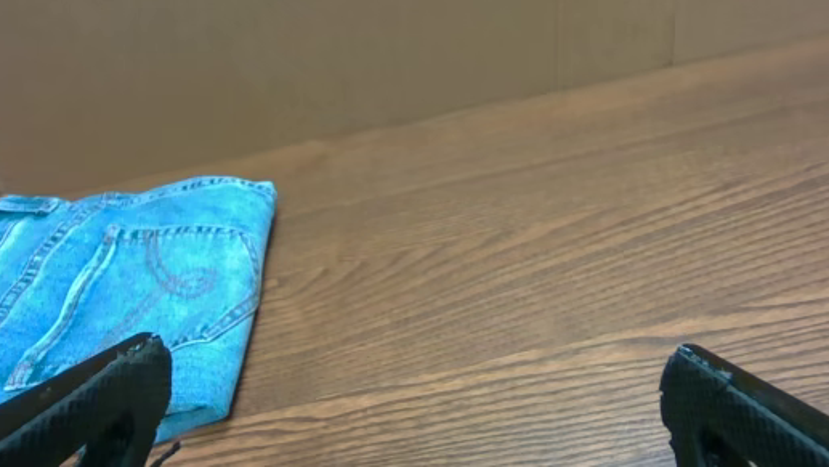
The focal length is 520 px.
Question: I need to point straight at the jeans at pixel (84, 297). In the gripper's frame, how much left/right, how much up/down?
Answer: left by 22.9 cm, down by 15.6 cm

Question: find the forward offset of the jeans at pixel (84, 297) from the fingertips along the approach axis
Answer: approximately 21.0 cm

